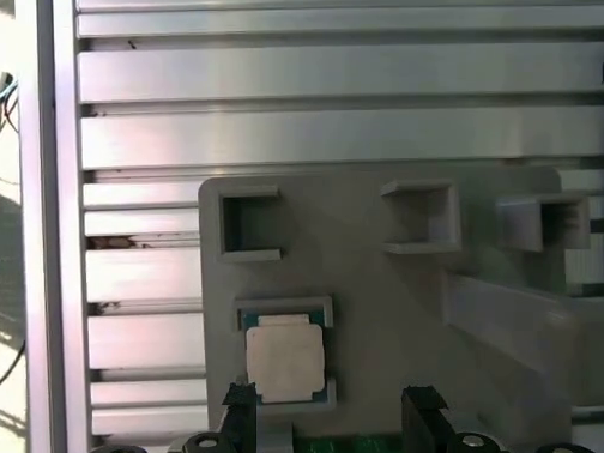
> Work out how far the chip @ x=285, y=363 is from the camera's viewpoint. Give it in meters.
About 0.26 m.
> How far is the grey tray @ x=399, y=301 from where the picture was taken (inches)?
Maybe 11 in.
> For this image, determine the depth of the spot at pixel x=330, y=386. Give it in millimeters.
Looks like 269 mm.
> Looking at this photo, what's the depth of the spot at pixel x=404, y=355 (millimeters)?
I'd say 281 mm.
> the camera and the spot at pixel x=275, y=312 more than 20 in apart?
no
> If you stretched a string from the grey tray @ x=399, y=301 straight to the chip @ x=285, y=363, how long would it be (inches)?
Looks like 3 in.
